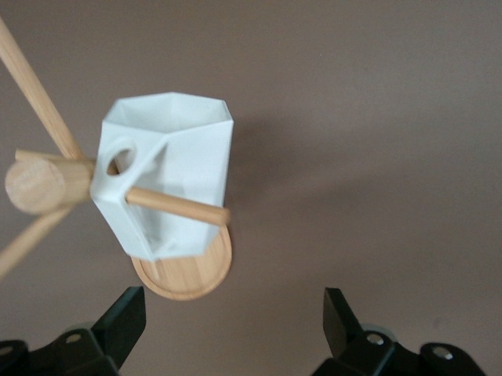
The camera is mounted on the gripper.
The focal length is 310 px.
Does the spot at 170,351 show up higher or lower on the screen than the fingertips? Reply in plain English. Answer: In the image, the spot at 170,351 appears lower than the fingertips.
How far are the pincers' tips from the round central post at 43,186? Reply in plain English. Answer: Distance from the fingertips to the round central post at 43,186: 109 millimetres.
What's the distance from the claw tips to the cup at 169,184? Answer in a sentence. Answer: The distance from the fingertips to the cup at 169,184 is 77 millimetres.
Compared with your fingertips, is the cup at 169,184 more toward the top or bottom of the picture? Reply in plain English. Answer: The cup at 169,184 is nearer the top of the picture than the fingertips.
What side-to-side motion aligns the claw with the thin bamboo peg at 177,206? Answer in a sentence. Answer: In the left-right direction, the thin bamboo peg at 177,206 is displaced from the claw by 28 millimetres left.
